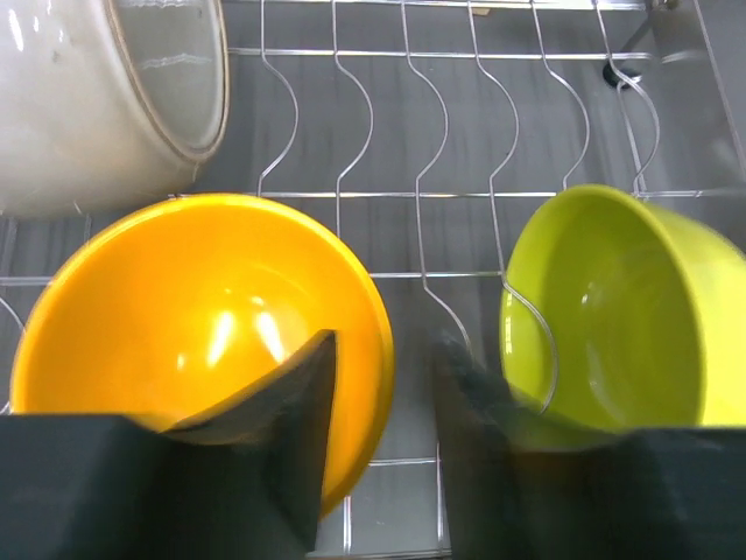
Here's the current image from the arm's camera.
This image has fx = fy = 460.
If the yellow-green bowl at (618, 315) were shoved to the right across the picture, would it head toward the middle or the edge? the edge
If I add a logo on one half, which half makes it overlap the part of the yellow-green bowl at (618, 315), left or right? right
Where should a text box go to avoid covering the cream-white bowl at (106, 105), left or right? right
